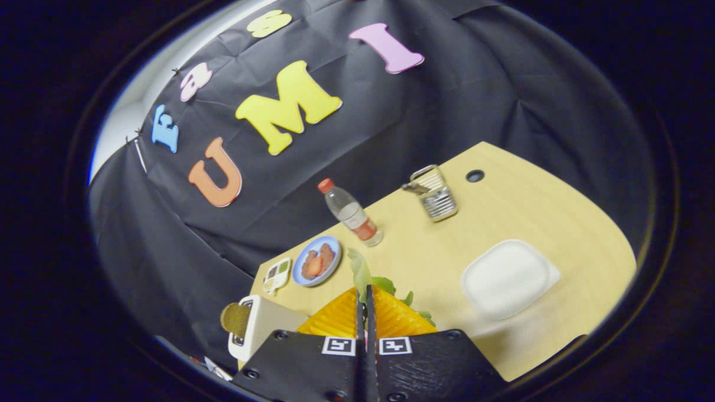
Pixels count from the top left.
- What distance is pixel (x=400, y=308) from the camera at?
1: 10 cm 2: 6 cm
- 1
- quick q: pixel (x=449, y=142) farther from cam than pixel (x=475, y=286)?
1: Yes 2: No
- 1
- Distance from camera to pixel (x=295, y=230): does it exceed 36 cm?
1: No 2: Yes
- 2
